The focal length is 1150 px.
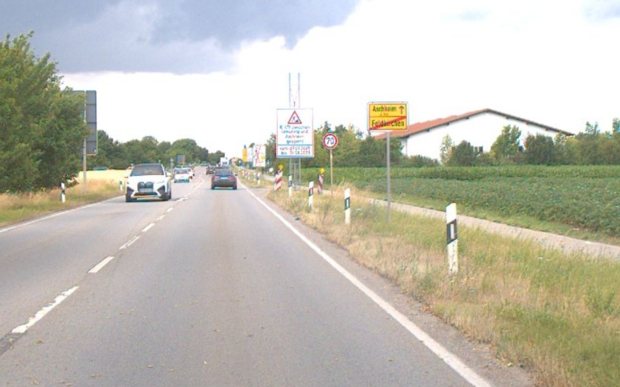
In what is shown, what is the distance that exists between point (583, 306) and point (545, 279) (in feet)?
5.29

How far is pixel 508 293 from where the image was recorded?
1325cm

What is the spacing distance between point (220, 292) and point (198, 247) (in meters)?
8.56

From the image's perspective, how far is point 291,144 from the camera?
61425 mm

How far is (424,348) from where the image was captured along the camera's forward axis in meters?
10.1

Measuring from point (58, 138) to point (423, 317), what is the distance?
139 feet

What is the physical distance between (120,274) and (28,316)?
4740 mm

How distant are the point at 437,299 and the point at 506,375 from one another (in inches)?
158

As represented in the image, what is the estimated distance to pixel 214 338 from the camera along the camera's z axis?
10452 mm

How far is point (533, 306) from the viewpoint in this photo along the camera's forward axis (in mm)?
12079

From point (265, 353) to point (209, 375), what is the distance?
1.03 metres

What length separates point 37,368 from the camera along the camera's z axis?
8680 mm

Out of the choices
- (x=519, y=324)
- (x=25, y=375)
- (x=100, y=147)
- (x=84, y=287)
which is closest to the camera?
(x=25, y=375)

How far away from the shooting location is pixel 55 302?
42.2 feet

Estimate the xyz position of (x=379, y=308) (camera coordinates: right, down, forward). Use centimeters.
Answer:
(78, 122, 1296)

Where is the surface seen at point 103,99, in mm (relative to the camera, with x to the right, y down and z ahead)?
(-11664, -5086, 64389)

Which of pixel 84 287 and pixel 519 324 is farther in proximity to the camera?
pixel 84 287

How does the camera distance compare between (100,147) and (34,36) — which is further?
(100,147)

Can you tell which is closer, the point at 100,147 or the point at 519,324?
the point at 519,324

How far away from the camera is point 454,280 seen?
14184mm

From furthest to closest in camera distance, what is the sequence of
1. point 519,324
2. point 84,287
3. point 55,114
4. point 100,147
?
point 100,147 > point 55,114 > point 84,287 > point 519,324

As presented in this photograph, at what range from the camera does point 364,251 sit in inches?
790

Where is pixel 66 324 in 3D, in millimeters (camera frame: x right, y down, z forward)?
(-2373, 1218, 11126)
